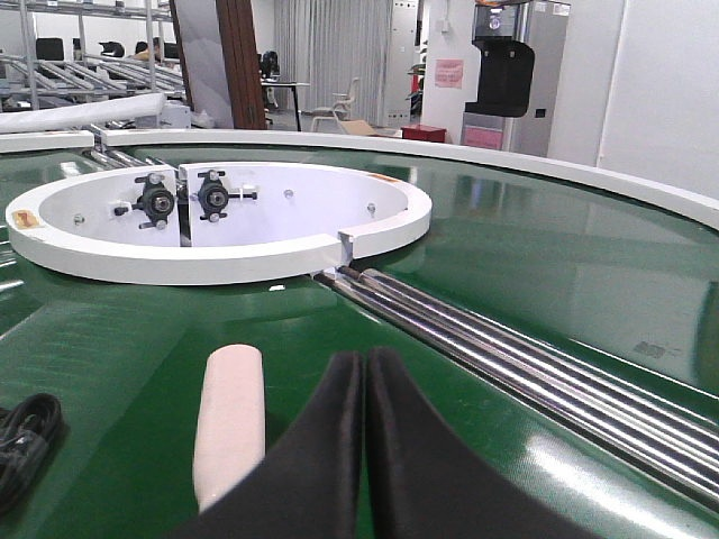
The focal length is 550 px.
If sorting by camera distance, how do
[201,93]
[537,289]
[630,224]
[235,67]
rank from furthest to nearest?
[201,93] → [235,67] → [630,224] → [537,289]

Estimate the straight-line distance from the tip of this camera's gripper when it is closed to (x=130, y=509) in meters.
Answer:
0.280

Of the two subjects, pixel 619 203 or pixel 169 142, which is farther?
pixel 169 142

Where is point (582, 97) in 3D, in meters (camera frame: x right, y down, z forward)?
(1.361, -0.945, 3.453)

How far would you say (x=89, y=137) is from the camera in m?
1.454

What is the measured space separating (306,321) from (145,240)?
1.979ft

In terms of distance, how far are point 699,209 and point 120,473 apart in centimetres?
104.9

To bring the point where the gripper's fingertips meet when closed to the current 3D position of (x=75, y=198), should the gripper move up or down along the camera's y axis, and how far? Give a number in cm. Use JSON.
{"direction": "up", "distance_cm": 11.5}

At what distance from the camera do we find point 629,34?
10.486ft

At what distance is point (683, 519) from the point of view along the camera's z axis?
341 millimetres

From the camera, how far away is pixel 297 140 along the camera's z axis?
5.657ft

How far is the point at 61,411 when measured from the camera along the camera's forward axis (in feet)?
1.365

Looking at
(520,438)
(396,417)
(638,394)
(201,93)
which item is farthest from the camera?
(201,93)

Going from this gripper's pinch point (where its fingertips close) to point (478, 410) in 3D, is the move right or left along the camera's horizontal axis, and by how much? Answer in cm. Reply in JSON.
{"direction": "right", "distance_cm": 9.2}

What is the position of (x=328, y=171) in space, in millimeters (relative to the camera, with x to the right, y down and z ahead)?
(-67, -164, 1153)

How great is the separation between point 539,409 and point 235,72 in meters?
1.852

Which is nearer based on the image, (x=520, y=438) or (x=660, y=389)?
(x=520, y=438)

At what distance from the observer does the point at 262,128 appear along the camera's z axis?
2.146 metres

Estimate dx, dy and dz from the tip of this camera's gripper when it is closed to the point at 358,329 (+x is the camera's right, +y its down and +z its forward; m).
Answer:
(-0.002, 0.050, 0.440)

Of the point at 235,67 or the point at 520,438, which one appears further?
the point at 235,67

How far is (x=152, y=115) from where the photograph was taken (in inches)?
75.11

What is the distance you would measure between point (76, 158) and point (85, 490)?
3.828 feet

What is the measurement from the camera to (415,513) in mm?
63

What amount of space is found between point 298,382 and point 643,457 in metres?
0.263

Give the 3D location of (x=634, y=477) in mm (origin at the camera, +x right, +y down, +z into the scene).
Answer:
(182, 152, 374)

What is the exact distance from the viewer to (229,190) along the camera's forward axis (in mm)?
1146

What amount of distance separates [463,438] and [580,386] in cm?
13.6
